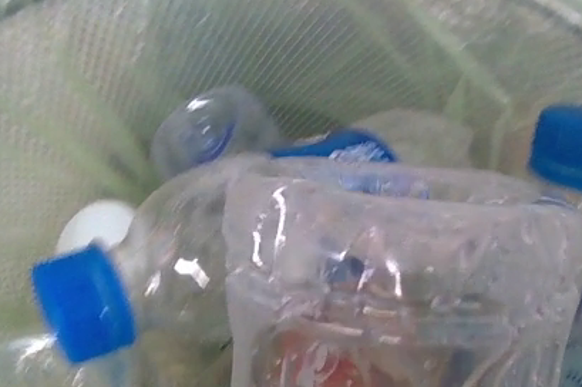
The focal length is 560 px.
(1) Is the blue cap at (78, 286) less wide than 1 cm?
Options: No | Yes
Solution: No
(2) Left or right: in which direction does the blue cap at (78, 286) need to move to be horizontally centred, with the camera kept still?
Options: right | left
Solution: right
